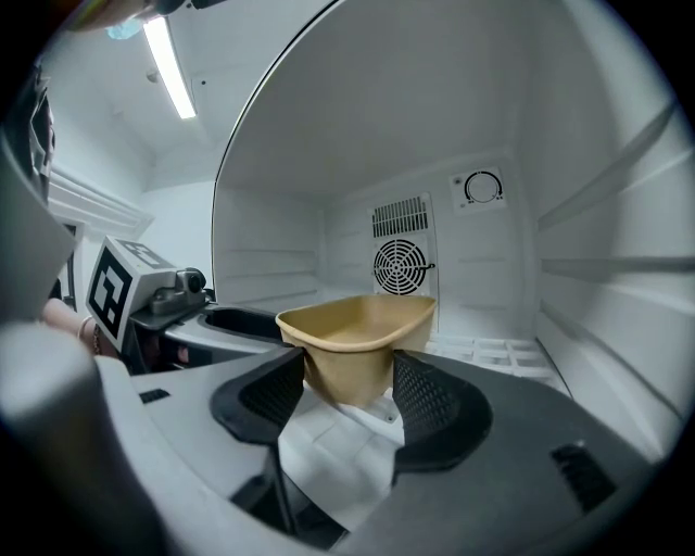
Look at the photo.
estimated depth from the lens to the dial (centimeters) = 15.3
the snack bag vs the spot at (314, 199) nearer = not visible
